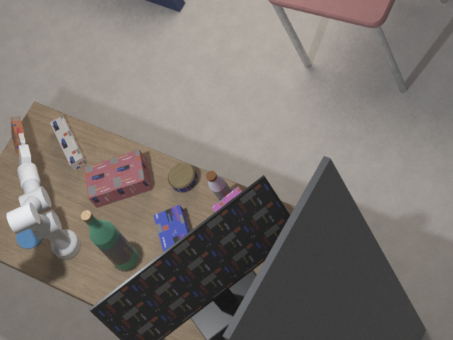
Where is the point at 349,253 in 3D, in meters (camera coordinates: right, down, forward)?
(0.334, 0.226, 4.025)

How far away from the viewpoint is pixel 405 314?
4546 mm

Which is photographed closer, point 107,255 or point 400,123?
point 107,255

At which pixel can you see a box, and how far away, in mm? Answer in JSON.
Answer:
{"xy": [68, 142], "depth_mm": 4538}

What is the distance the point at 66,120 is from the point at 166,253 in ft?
3.273

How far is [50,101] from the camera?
564.9cm

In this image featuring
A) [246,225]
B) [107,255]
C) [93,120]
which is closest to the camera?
[246,225]

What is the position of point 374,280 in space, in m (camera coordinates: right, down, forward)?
(0.425, 0.318, 4.245)

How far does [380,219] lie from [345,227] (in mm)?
1057

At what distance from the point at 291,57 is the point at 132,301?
1795 mm

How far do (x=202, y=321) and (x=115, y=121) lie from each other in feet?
5.014

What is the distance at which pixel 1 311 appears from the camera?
208.37 inches

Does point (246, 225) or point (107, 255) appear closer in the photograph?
point (246, 225)

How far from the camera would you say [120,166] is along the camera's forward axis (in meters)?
4.404

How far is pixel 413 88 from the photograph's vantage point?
517.0 cm

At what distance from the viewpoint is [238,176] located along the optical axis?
17.173ft

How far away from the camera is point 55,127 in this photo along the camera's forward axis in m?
4.581

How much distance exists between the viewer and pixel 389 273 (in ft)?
14.175
